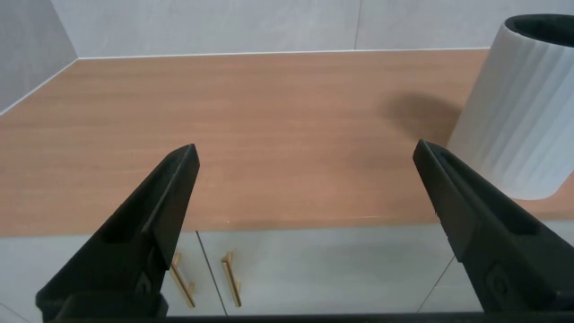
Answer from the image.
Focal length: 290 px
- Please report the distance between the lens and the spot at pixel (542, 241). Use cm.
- 7.3 centimetres
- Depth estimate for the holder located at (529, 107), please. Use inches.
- 13.0 inches
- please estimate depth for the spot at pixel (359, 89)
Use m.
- 0.649 metres
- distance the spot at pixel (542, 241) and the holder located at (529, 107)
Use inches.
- 13.6 inches
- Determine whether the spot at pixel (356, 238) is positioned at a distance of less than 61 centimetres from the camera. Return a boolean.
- true
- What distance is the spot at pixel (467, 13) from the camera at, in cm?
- 78.4 centimetres
